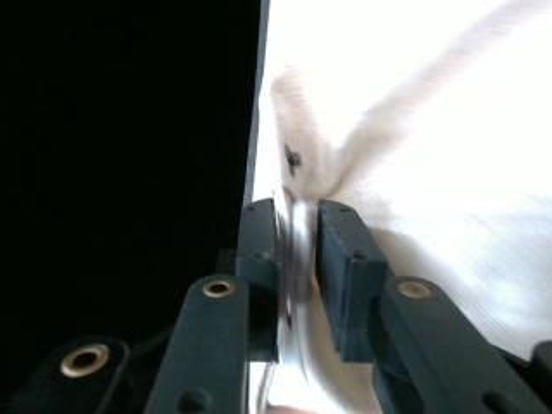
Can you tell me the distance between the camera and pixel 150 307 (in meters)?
1.03

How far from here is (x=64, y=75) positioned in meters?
0.86

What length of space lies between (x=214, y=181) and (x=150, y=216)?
7.80 inches

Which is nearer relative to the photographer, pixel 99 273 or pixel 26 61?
pixel 26 61

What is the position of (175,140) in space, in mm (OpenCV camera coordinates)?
(-252, -166, 925)

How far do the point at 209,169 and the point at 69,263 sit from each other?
0.45 m

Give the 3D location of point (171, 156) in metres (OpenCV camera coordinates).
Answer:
(-0.266, -0.129, 0.942)

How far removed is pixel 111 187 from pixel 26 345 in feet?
1.65

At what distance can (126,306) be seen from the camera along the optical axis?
1.03m

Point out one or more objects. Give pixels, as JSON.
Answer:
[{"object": "cloth", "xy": [487, 173]}]

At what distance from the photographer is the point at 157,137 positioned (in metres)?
0.92

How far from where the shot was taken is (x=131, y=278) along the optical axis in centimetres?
101.4

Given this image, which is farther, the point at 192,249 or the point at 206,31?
the point at 192,249

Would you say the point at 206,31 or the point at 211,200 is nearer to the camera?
the point at 206,31

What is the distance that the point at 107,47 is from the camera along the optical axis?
2.743 ft

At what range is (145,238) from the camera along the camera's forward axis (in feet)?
3.27

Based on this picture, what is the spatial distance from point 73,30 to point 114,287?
0.65 metres

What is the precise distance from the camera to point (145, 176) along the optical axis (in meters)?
0.95
